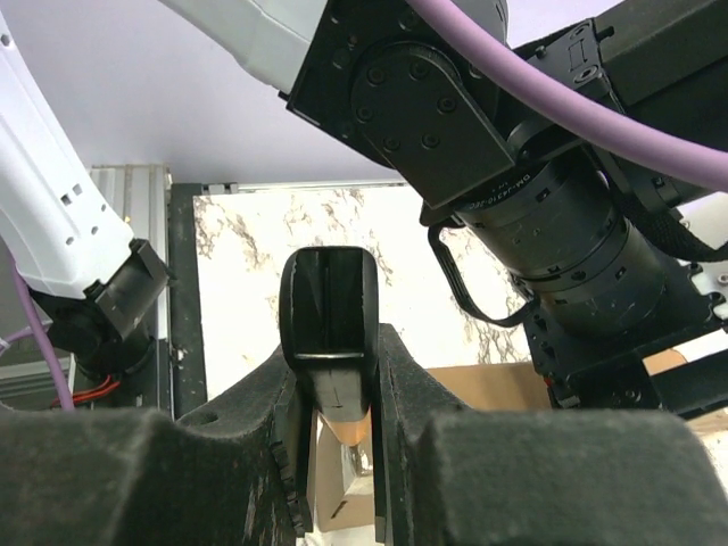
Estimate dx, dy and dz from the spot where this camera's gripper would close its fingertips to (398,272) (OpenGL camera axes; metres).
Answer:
(0.046, 0.025, -0.426)

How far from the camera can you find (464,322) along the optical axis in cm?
54.5

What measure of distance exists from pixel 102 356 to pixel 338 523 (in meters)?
0.243

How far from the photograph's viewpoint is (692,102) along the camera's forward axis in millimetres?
136

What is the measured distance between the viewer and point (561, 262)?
187 millimetres

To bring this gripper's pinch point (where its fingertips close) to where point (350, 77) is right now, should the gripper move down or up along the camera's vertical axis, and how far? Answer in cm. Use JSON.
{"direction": "up", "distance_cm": 8.3}

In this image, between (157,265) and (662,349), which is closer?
(662,349)

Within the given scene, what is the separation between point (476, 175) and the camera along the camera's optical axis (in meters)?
0.153

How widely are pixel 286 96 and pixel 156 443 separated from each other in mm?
144

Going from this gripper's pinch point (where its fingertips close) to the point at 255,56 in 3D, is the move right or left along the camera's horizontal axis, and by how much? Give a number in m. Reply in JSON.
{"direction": "left", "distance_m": 0.031}

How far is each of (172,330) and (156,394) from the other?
0.266 feet

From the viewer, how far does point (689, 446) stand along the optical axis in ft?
0.106

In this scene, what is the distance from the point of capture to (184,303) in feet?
1.635

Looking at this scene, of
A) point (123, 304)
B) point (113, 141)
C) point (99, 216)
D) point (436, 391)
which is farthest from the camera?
point (113, 141)

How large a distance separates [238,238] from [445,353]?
0.291m

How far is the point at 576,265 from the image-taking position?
0.187m

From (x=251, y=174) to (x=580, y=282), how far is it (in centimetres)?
56.1

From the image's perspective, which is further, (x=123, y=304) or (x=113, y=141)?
(x=113, y=141)

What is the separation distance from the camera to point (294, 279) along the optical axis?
0.272 feet

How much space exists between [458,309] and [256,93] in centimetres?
37.6

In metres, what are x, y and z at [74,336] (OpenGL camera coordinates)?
(-0.222, -0.045, -0.334)

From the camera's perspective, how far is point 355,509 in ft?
1.008

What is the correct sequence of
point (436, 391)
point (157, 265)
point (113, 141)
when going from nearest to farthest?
1. point (436, 391)
2. point (157, 265)
3. point (113, 141)

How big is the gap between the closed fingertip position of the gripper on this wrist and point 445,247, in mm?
90

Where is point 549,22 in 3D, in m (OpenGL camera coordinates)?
(0.251, 0.350, -0.606)

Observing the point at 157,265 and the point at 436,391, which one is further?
the point at 157,265

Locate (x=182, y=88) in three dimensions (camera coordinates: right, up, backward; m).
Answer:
(-0.225, 0.229, -0.538)
